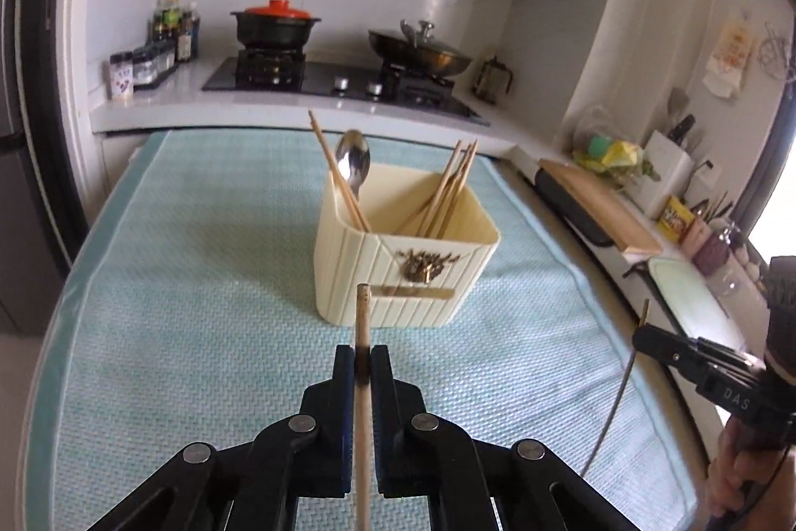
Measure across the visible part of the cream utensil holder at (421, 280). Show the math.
Real size ~ 17.6 cm
Edges: (395, 326), (418, 169)
Size in pixels = sqrt((418 - 395)**2 + (326 - 169)**2) = 159 px
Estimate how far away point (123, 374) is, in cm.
25.3
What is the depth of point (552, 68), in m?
0.842
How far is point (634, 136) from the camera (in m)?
0.736
